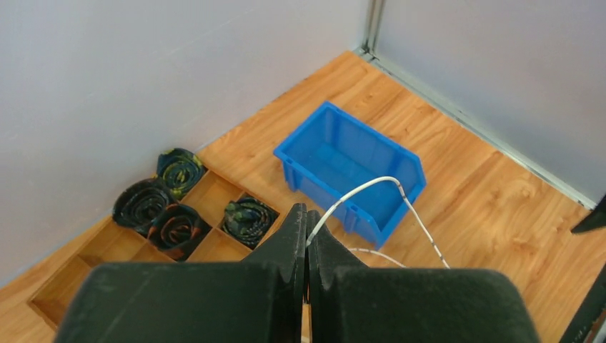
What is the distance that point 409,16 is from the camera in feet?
2.361

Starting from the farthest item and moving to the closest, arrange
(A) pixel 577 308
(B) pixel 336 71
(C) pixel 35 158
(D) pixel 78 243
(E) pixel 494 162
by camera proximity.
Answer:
(B) pixel 336 71 > (E) pixel 494 162 > (D) pixel 78 243 > (A) pixel 577 308 > (C) pixel 35 158

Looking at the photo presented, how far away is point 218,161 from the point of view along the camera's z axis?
658mm

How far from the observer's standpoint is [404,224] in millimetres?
586

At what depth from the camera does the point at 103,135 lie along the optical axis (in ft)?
1.608

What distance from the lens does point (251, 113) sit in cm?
71.5

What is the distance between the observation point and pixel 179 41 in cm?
47.8

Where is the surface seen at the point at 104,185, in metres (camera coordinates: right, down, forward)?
(-0.370, 0.020, 0.554)

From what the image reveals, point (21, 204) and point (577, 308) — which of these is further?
point (577, 308)

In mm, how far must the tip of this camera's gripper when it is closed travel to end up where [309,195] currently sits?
448

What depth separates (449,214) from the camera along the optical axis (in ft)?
1.947

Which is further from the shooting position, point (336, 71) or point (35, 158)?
point (336, 71)

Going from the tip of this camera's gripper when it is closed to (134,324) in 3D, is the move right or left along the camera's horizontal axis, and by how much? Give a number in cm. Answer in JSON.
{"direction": "left", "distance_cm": 1.6}

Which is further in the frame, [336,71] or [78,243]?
[336,71]

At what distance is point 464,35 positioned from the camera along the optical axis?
0.651 m

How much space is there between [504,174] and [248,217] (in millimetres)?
526

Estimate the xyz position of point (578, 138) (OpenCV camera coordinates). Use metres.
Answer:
(0.538, -0.072, 0.607)

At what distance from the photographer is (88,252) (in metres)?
0.532

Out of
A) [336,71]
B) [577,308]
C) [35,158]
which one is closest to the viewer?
[35,158]

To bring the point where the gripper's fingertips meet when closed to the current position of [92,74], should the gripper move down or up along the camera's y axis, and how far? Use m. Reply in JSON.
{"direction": "up", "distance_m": 0.156}

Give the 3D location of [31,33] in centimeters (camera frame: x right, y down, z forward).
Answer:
(-31.5, -16.1, 34.8)

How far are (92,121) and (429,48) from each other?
0.710m

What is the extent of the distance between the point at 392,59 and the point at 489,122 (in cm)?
29.7

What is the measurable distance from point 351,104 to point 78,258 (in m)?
0.619

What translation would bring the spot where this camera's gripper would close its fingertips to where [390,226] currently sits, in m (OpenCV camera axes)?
(0.141, 0.070, 0.377)

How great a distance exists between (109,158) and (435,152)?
63.1 cm

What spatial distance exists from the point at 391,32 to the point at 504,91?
306mm
